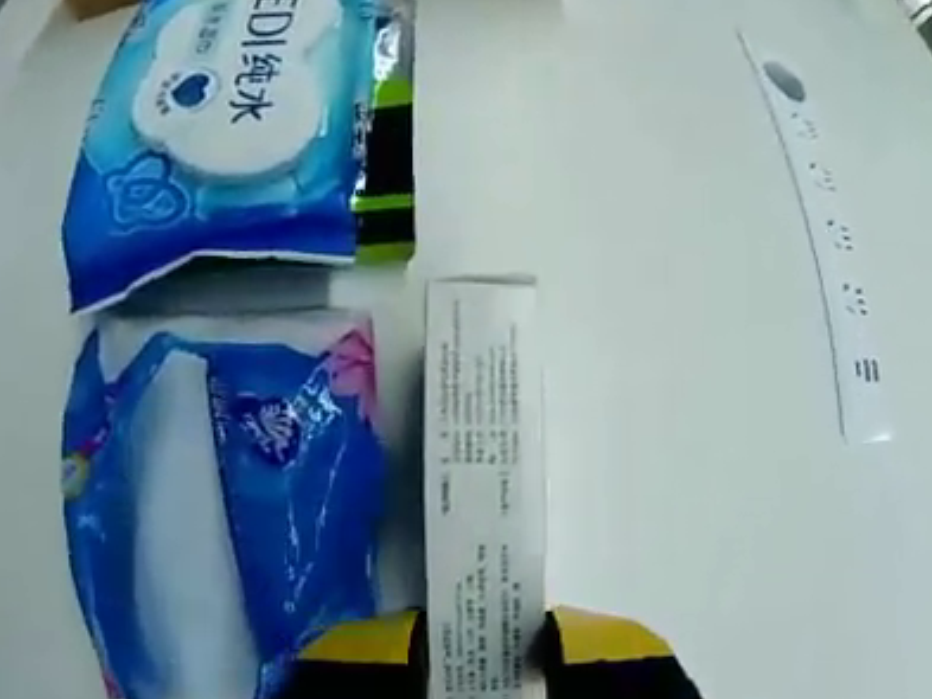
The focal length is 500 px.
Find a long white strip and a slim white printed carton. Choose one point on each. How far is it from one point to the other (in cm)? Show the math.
Long white strip: at (828, 238), depth ≈ 23.6 cm
Slim white printed carton: at (484, 475), depth ≈ 11.4 cm
Offset across the image ≈ 23.2 cm
Depth offset = 23.6 - 11.4 = 12.2 cm
Total distance = √(offset across the image² + depth offset²) = √(23.2² + 12.2²) = 26.2 cm
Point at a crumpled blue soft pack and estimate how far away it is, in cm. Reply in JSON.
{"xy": [235, 522], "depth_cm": 10.0}
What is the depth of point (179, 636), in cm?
8.9
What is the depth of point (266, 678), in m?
0.09
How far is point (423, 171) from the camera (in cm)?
18.5
